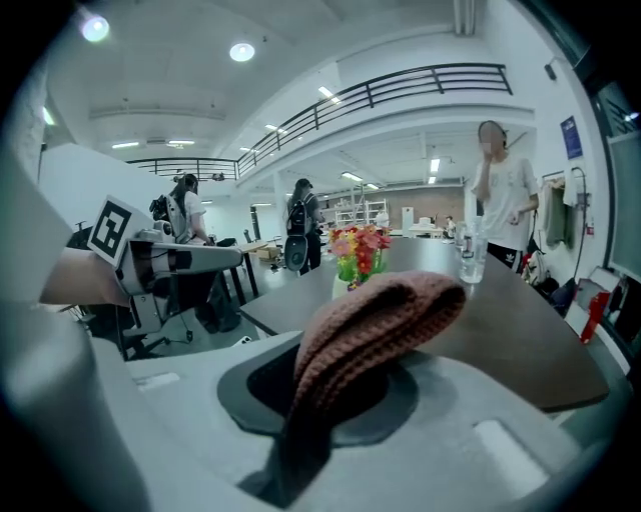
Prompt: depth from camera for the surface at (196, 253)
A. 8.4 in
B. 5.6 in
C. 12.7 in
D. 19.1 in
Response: B

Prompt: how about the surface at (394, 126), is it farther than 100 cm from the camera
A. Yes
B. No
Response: A

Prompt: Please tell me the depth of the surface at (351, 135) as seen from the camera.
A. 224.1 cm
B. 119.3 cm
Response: A

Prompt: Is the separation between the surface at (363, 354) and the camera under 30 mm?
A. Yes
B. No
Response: B

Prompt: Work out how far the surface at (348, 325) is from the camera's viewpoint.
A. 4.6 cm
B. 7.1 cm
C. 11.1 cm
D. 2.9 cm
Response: B

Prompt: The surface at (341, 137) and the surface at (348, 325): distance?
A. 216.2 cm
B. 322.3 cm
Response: B

